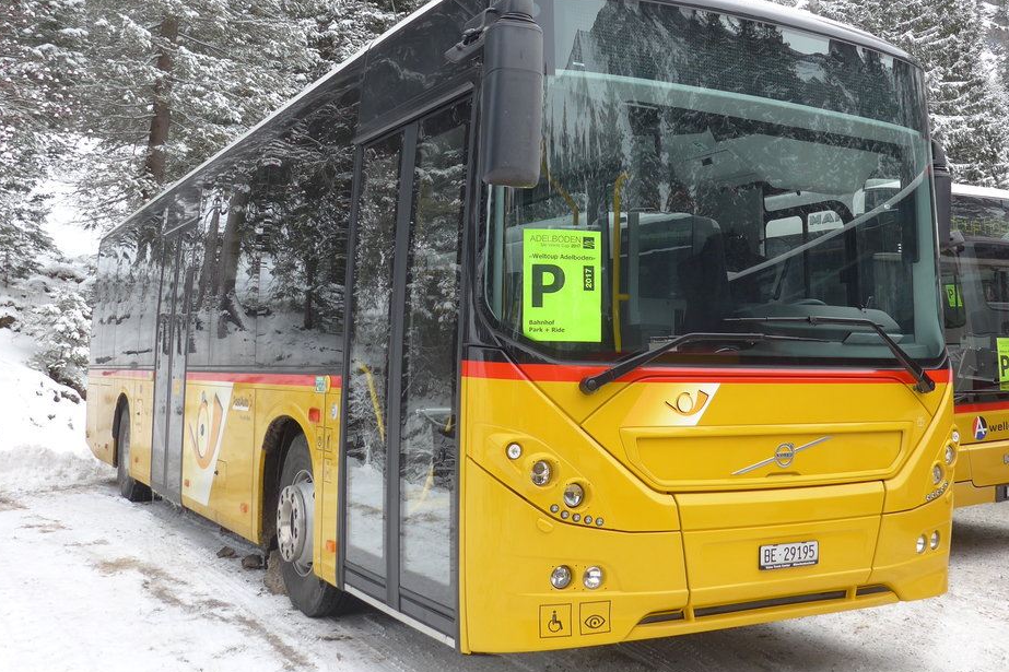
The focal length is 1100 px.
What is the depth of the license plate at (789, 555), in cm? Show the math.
Endpoints: (758, 559), (819, 552)
Physical size: about 24.4 cm
Size in the image = sqrt((819 - 758)^2 + (559 - 552)^2) = 61 px
Depth = focal length * physical size / size in the image = 1100 * 24.4 / 61 = 440.0 cm
